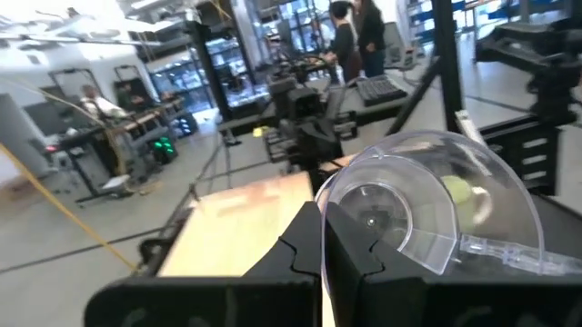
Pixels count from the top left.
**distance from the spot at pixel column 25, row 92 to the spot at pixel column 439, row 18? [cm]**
about 597.3 cm

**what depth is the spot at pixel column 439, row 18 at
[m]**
about 0.609 m

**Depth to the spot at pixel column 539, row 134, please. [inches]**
about 27.5 in

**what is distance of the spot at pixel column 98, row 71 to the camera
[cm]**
about 492.4 cm

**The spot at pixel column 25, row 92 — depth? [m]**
about 4.511 m

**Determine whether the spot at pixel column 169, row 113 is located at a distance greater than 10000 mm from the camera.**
no

